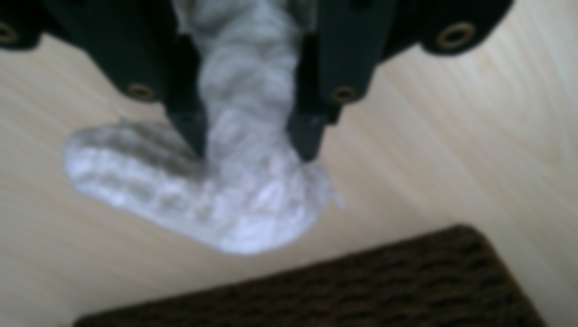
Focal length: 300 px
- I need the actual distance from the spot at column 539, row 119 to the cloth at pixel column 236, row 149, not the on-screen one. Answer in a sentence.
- Going straight from the spot at column 539, row 119 to the cloth at pixel column 236, row 149 covers 6.4 in.
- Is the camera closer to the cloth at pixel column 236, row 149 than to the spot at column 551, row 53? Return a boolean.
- True
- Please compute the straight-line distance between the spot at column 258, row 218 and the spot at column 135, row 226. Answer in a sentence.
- A straight line from the spot at column 258, row 218 to the spot at column 135, row 226 would be 6.9 in long.
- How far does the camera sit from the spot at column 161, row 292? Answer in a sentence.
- The spot at column 161, row 292 appears at a camera distance of 10.5 in.
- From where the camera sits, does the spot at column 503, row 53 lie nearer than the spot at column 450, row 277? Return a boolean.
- True
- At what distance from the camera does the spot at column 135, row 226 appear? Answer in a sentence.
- The spot at column 135, row 226 appears at a camera distance of 8.7 in.
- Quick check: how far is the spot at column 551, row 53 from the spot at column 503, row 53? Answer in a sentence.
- The actual distance between the spot at column 551, row 53 and the spot at column 503, row 53 is close to 0.8 in.
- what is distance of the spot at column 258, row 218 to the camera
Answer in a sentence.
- The distance between the lens and the spot at column 258, row 218 is 3.4 in.
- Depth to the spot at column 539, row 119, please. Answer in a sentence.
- Looking through the camera, the spot at column 539, row 119 is about 6.0 in away.
